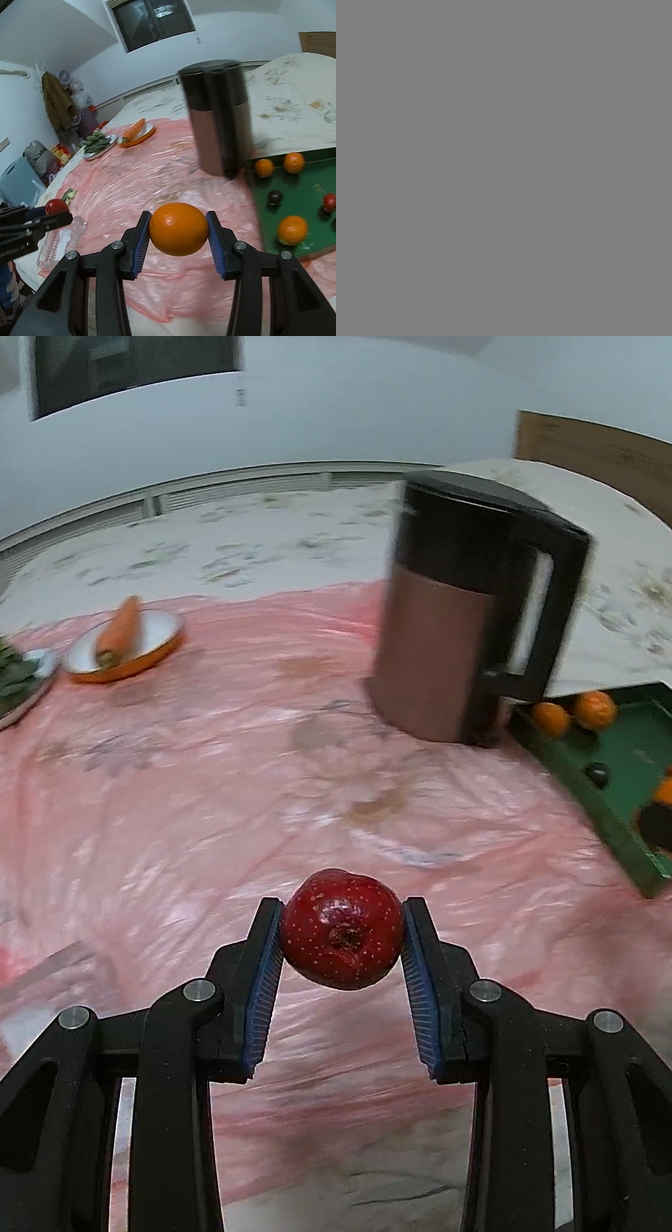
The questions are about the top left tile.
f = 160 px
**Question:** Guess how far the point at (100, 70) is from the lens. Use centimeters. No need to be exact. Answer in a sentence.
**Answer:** The range from the camera to the point at (100, 70) is 180 cm.

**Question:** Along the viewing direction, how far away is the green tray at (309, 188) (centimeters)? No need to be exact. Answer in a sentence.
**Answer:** The depth of the green tray at (309, 188) is 21 cm.

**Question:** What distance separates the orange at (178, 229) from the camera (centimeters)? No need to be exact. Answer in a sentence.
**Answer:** Measured from the camera, the orange at (178, 229) is 9 cm away.

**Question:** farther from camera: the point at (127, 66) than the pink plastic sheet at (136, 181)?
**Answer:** yes

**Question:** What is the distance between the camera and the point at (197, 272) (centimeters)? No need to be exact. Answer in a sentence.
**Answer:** The point at (197, 272) is at a depth of 17 cm.

